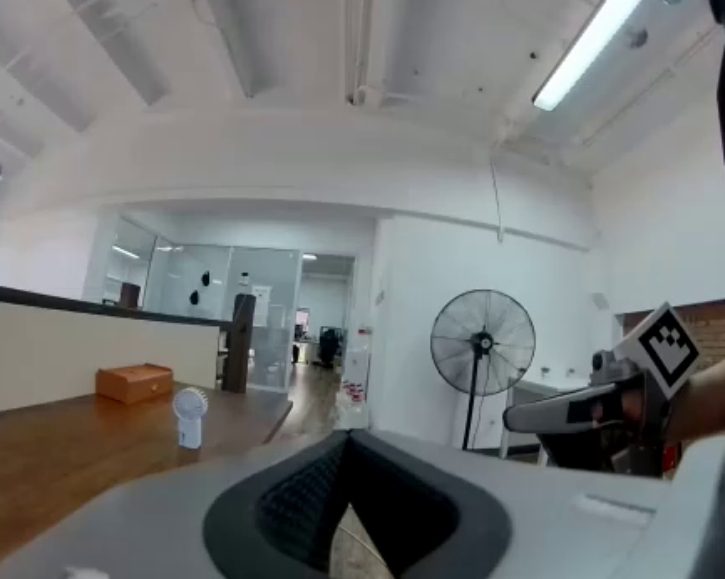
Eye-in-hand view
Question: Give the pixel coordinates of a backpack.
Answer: not visible

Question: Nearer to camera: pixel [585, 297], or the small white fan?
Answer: small white fan

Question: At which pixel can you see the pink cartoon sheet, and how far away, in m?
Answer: not in the image

